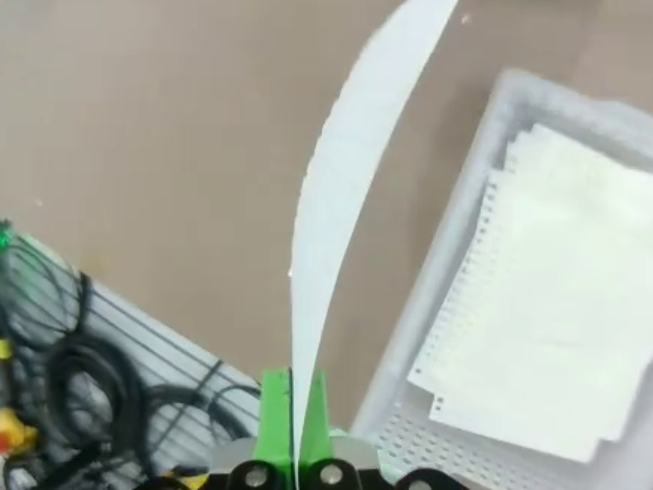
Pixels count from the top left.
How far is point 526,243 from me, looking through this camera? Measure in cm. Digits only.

37.9

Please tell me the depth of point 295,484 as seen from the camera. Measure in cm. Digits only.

11.1

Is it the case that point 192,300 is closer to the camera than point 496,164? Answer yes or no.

No

